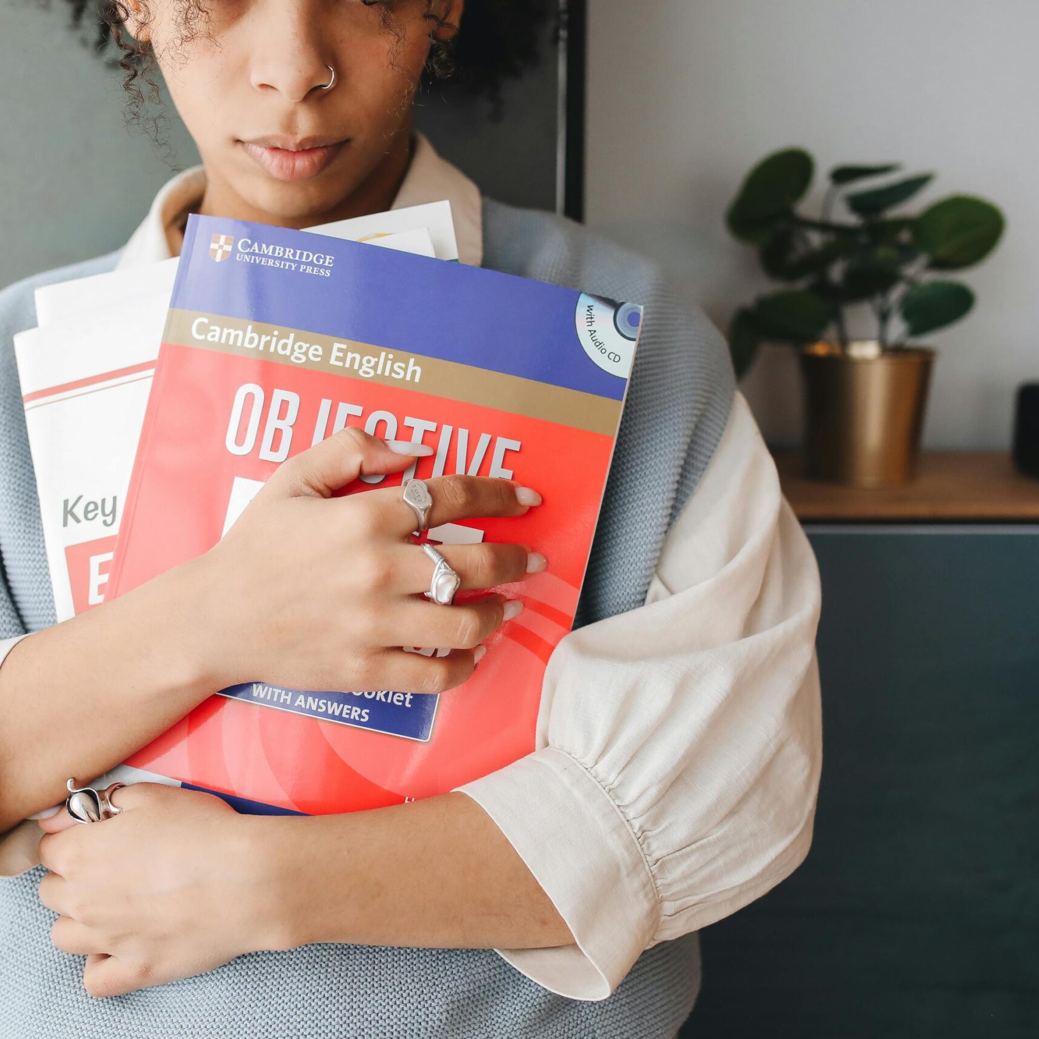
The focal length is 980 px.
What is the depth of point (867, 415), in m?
1.063
